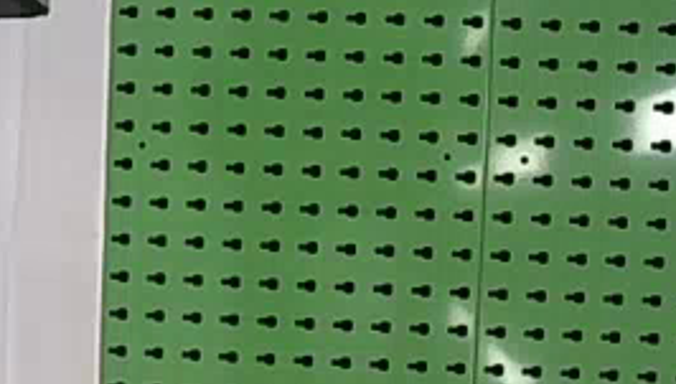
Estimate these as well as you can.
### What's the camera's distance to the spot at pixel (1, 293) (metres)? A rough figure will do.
roughly 0.50 metres

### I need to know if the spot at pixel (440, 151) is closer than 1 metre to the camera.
yes

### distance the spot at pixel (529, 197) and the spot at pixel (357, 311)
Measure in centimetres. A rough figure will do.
roughly 27 centimetres

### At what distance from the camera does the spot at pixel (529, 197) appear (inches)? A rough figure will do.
roughly 28 inches

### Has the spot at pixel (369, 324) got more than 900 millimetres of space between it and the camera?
no

